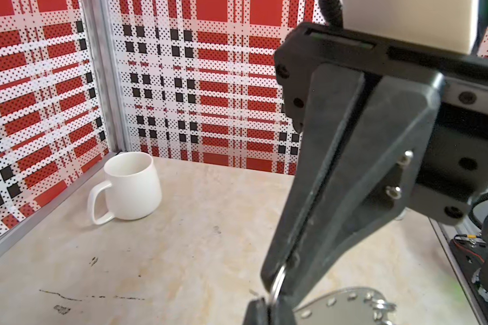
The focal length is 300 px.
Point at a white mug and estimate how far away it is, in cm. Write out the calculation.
Location: (133, 189)
Edges: (117, 154), (127, 219)
Size in pixels = √((127 - 117)² + (219 - 154)²) = 66 px
True size ≈ 11.1 cm
Depth = focal length · true size / size in pixels = 300 · 11.1 / 66 = 50.5 cm
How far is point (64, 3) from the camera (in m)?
0.58
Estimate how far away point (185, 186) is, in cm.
62.9
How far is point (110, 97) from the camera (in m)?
0.72
